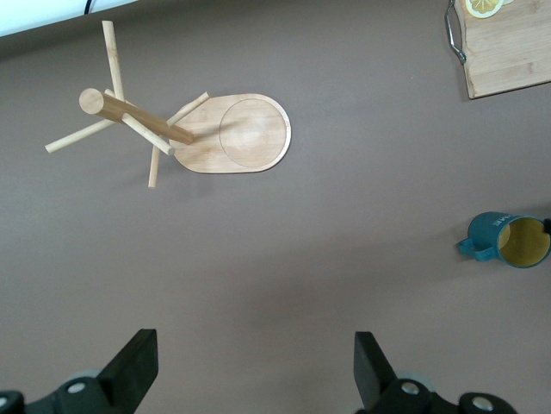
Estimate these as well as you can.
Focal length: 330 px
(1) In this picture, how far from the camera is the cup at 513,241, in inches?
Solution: 21.8
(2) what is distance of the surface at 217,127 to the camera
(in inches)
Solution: 23.3
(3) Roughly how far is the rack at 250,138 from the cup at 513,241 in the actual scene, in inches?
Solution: 18.9
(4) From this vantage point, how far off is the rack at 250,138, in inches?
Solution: 23.2
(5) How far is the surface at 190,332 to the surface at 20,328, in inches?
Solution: 13.5
